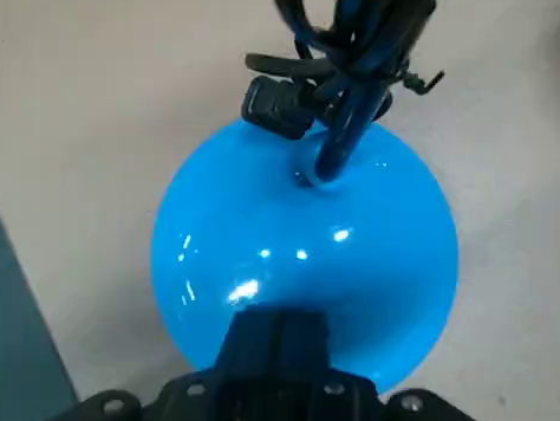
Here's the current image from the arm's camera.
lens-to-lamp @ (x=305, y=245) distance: 20.2 cm
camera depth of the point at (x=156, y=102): 22.9 cm
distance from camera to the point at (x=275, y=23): 23.8 cm
